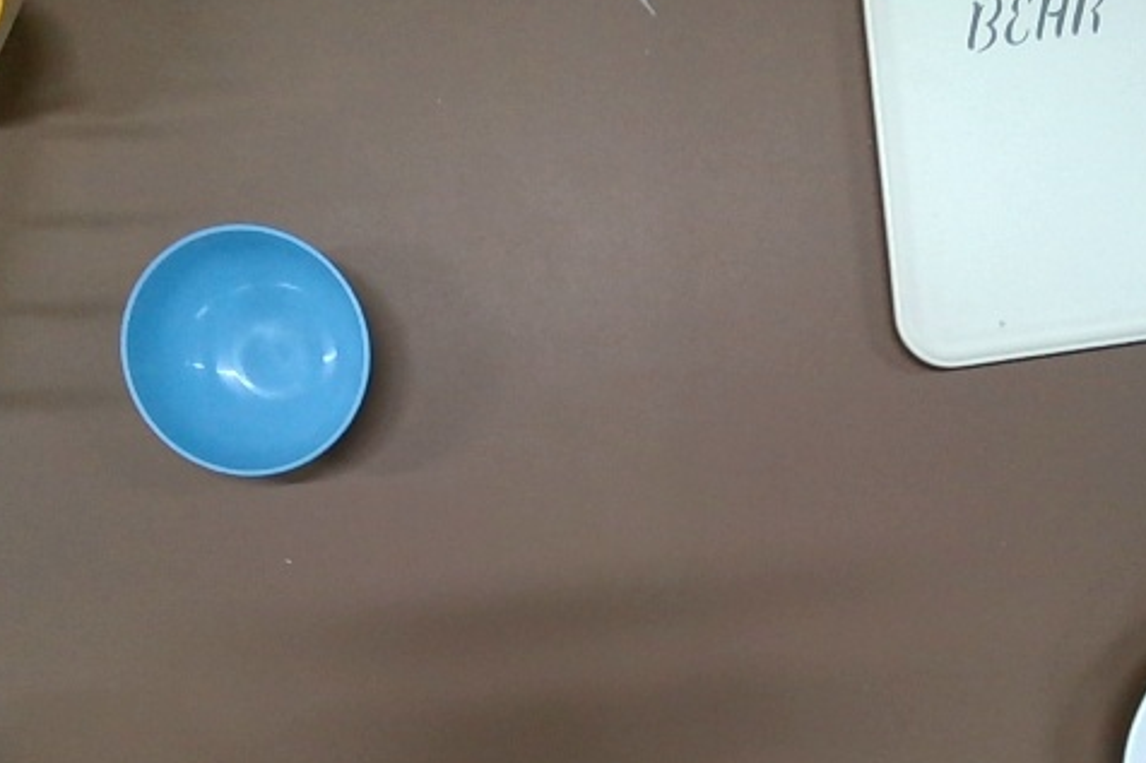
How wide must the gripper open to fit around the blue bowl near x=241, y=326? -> The physical width of the blue bowl near x=241, y=326 comes out to 136 millimeters.
